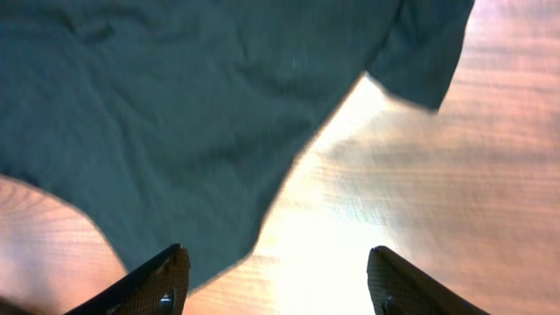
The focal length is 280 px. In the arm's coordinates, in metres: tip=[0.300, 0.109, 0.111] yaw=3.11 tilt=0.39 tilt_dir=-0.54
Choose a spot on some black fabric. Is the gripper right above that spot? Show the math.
Black fabric: pixel (170, 95)
Spot straight below the gripper: (336, 166)
Offset right in the image ≈ -0.146 m
Offset up in the image ≈ 0.048 m
Image right, in the arm's axes = (cos(yaw), sin(yaw)) = (cos(3.11), sin(3.11)) = (-1.000, 0.032)
Image up, in the arm's axes = (-sin(yaw), cos(yaw)) = (-0.032, -1.000)
Move = offset right × image right + offset up × image up = -0.146 × (-1.000, 0.032) + 0.048 × (-0.032, -1.000) = (0.144, -0.053) m
New position = tip + move = (0.300, 0.109) + (0.144, -0.053) = (0.444, 0.056) m
Distance to move = √(0.144² + (-0.053)²) = 0.153 m
Lined up (within 0.02 m)? 0.153 ≥ 0.02, so no
